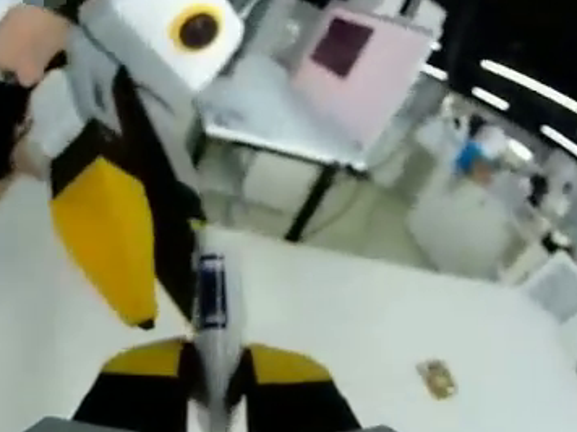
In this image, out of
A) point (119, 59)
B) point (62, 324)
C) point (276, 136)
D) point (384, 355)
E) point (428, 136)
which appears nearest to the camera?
point (119, 59)

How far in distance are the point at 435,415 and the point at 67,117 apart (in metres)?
0.45

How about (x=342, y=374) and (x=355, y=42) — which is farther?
(x=355, y=42)

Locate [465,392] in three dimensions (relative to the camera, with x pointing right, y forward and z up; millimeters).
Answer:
(262, 394, -249)

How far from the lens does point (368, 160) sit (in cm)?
52.6

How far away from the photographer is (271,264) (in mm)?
446

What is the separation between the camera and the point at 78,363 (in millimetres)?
211

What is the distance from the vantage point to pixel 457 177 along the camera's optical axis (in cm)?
242.2

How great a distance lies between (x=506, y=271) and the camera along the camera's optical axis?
2.04 m

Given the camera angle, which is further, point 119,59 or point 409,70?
point 409,70

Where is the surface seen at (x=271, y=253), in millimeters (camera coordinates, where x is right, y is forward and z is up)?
(-22, 467, -51)

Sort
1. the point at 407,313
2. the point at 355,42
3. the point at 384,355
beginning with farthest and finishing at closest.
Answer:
1. the point at 355,42
2. the point at 407,313
3. the point at 384,355

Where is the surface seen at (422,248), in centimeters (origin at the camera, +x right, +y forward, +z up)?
(108.4, 262.6, -27.3)

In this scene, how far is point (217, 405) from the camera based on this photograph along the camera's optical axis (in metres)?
0.09

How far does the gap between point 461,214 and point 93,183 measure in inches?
104.10

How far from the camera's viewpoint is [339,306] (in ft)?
1.43

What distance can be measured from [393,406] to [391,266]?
0.31 meters

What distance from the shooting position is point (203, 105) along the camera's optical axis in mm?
447

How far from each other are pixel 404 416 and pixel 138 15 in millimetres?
421

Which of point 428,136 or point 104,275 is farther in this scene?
point 428,136

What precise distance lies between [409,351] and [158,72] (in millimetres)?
437

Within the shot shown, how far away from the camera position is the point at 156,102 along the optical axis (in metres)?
0.17

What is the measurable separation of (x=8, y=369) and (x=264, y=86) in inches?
26.67
